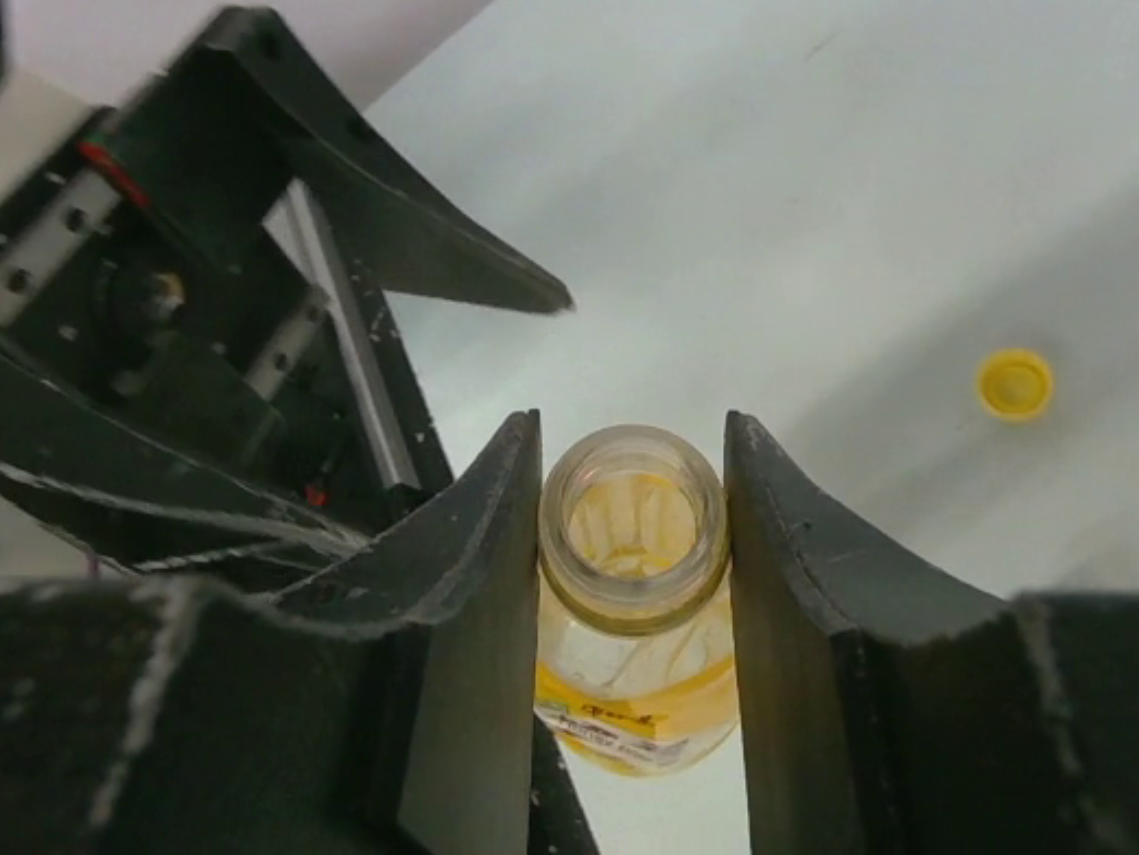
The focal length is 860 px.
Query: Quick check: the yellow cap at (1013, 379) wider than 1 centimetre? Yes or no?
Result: Yes.
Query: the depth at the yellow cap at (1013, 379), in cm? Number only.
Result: 36.9
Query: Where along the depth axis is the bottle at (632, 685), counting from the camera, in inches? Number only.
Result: 6.3
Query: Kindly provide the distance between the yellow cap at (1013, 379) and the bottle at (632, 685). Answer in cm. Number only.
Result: 26.9
